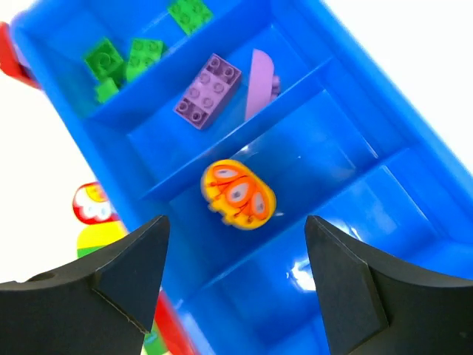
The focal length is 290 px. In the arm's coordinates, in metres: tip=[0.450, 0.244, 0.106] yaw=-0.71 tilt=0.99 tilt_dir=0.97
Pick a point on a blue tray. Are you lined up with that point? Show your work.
Blue tray: at (332, 148)
Where the gripper would land, going straight down: (254, 221)
Gap right in the picture ≈ 0.068 m
Gap up in the picture ≈ 0.064 m
Picture right, in the arm's axes = (cos(yaw), sin(yaw)) = (cos(-0.71), sin(-0.71)) = (0.758, -0.652)
Picture up, in the arm's axes = (-sin(yaw), cos(yaw)) = (0.652, 0.758)
Move = gap right × picture right + gap up × picture up = 0.068 × (0.758, -0.652) + 0.064 × (0.652, 0.758) = (0.093, 0.004) m
Target = tip + move = (0.450, 0.244) + (0.093, 0.004) = (0.543, 0.248) m
Distance to move = √(0.093² + 0.004²) = 0.093 m
Lined up (within 0.02 m)? 0.093 ≥ 0.02, so no
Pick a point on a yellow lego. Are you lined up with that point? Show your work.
Yellow lego: at (238, 194)
Where the gripper would land, going straight down: (254, 221)
Gap right in the picture ≈ -0.011 m
Gap up in the picture ≈ 0.021 m
Picture right, in the arm's axes = (cos(yaw), sin(yaw)) = (cos(-0.71), sin(-0.71)) = (0.758, -0.652)
Picture up, in the arm's axes = (-sin(yaw), cos(yaw)) = (0.652, 0.758)
Move = gap right × picture right + gap up × picture up = -0.011 × (0.758, -0.652) + 0.021 × (0.652, 0.758) = (0.005, 0.023) m
Target = tip + move = (0.450, 0.244) + (0.005, 0.023) = (0.455, 0.267) m
Distance to move = √(0.005² + 0.023²) = 0.024 m
Lined up (within 0.02 m)? 0.024 ≥ 0.02, so no
